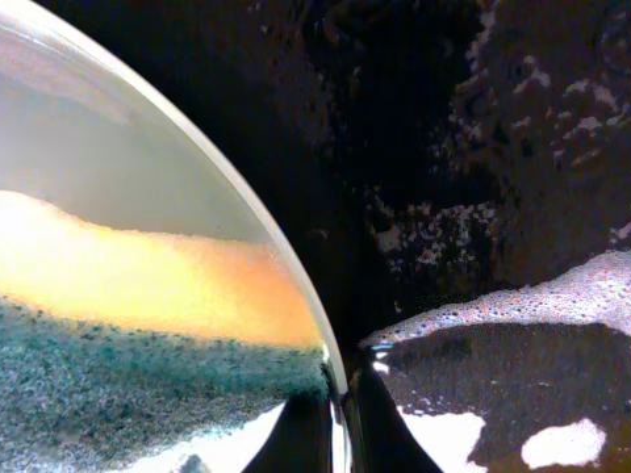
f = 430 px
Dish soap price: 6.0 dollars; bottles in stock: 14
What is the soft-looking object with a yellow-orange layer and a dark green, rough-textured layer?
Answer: It looks like a scrubbing sponge.
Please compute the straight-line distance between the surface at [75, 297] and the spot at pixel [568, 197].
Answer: 10.9 cm
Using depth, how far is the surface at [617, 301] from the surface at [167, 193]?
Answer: 9.6 cm
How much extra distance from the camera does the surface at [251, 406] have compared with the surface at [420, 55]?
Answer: 3.3 cm
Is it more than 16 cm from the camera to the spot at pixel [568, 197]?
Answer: no
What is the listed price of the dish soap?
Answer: The dish soap is listed at 6.0 dollars.
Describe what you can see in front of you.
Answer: A yellow and green sponge is at the left, by the curved rim of a pale, round object that looks like a plate or dish. To the right is a dark, wet surface with streaks of bubbly foam and bright reflections.
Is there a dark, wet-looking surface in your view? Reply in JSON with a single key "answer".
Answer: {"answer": "yes"}
